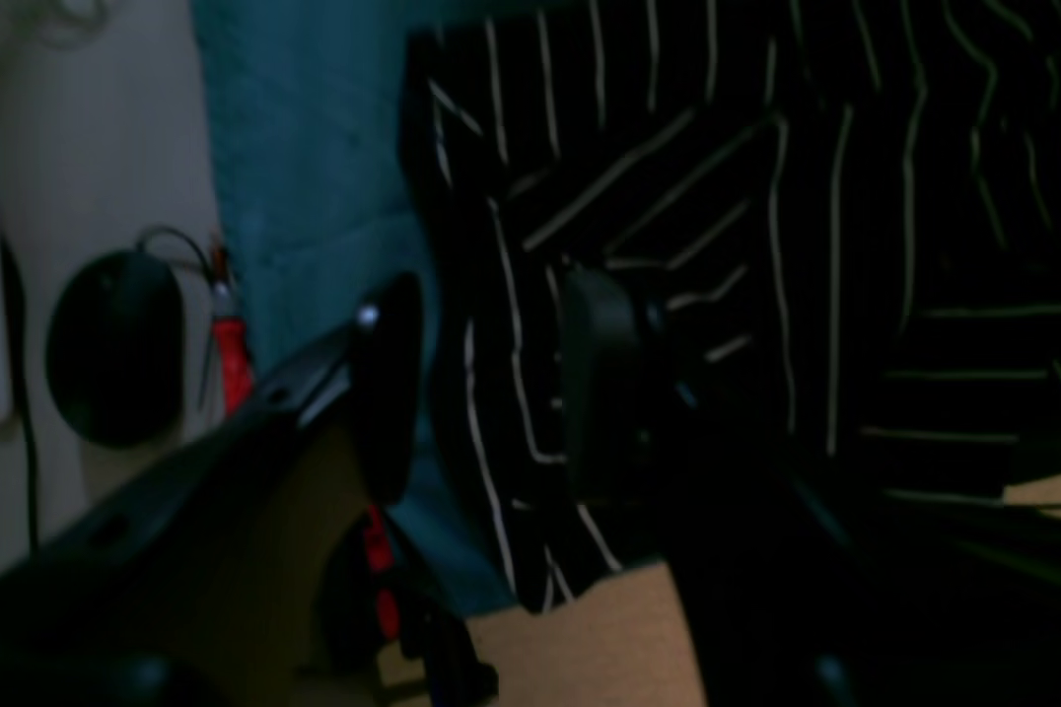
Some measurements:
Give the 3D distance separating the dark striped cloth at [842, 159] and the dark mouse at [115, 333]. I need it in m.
0.370 m

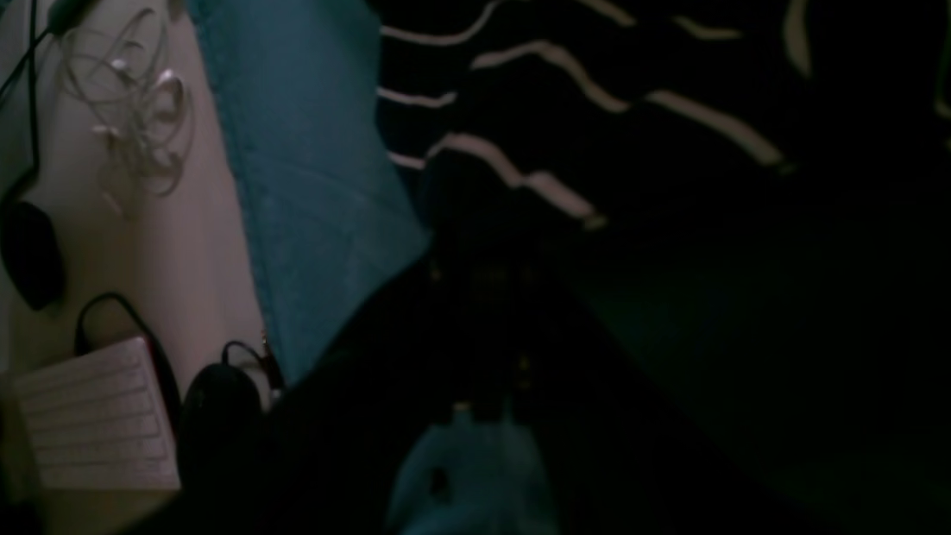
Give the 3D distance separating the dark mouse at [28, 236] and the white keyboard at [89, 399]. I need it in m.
0.190 m

